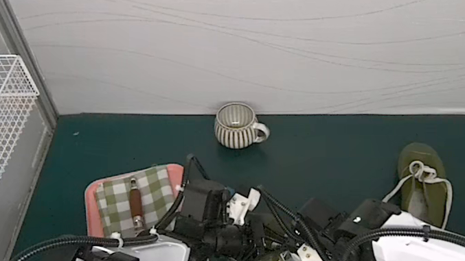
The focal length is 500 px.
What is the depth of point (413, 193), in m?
1.025
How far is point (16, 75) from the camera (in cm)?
76.2
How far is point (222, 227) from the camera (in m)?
0.841
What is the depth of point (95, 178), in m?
1.091
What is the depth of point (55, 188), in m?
1.097
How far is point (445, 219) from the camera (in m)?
1.048
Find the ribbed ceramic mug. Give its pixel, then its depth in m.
(236, 125), 1.134 m
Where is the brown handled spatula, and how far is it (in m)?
(134, 197), 1.062 m
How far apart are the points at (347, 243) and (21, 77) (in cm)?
56.1
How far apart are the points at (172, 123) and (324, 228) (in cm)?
58.3
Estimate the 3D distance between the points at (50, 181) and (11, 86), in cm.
41.8
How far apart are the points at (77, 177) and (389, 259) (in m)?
0.789
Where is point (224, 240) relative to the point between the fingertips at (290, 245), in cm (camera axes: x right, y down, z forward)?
-11.2, -2.1, -8.3
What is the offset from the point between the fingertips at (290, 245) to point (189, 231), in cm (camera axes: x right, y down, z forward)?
-16.3, -4.1, -12.4
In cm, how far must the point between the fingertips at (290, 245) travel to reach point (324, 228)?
22.7
